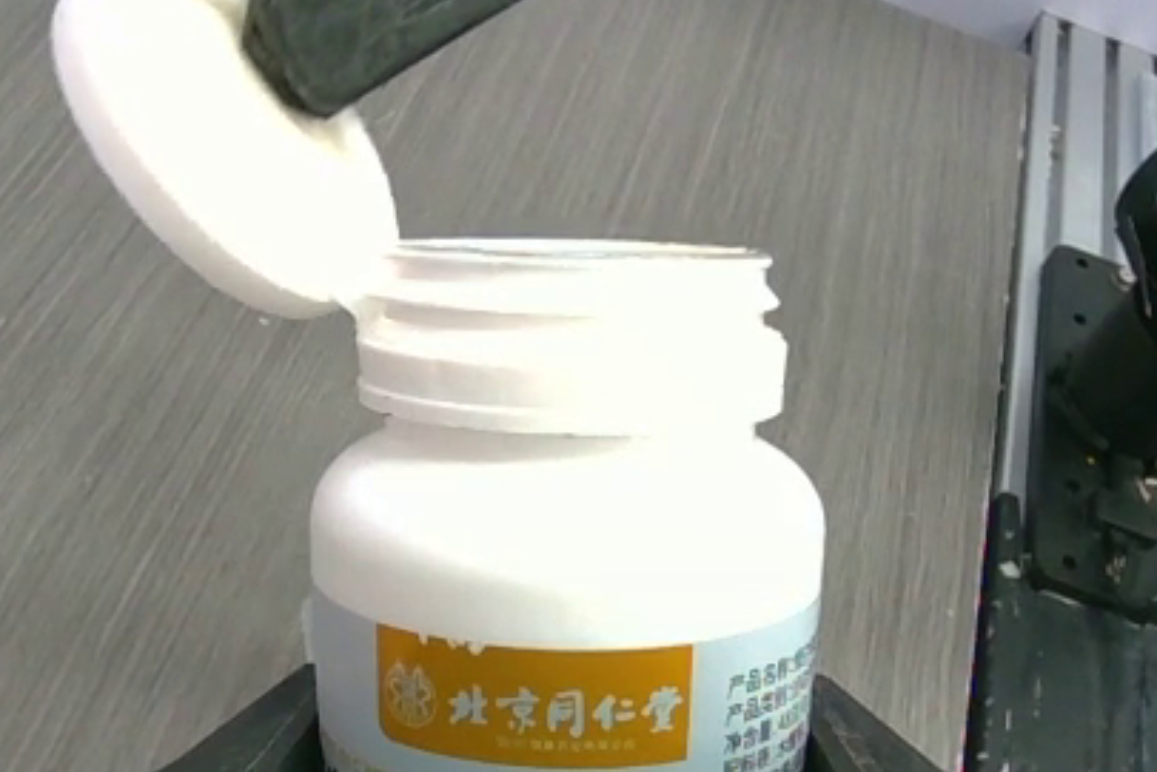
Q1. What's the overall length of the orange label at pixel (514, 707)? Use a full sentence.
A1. Along its longest axis, the orange label at pixel (514, 707) measures 3 cm.

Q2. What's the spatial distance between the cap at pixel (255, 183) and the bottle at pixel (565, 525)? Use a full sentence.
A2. The bottle at pixel (565, 525) lies at a distance from the cap at pixel (255, 183) of about 5 cm.

